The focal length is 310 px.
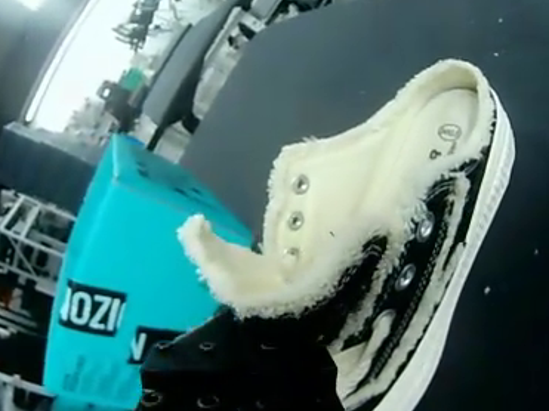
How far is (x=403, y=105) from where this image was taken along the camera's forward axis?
0.18m

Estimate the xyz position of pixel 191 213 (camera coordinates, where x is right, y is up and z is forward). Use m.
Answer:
(-0.077, -0.008, 0.284)

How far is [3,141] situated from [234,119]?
1.58 meters

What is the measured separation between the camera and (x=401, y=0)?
0.29m

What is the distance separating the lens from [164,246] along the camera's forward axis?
0.28m

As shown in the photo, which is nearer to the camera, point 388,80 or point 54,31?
point 388,80

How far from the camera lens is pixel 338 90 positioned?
1.046ft

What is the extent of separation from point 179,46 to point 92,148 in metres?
0.92

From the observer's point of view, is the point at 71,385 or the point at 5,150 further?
the point at 5,150

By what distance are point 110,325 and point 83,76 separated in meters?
5.34

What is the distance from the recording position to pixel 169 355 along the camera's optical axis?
0.08m

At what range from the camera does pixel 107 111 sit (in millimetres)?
4315

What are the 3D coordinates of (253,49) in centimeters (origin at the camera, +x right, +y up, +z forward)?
(-3.7, 32.7, 59.8)

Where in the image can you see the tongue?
(228, 269)

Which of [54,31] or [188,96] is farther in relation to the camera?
[54,31]

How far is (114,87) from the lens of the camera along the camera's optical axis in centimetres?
430.1

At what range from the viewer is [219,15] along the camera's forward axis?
1174 millimetres

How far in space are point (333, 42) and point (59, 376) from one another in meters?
0.53
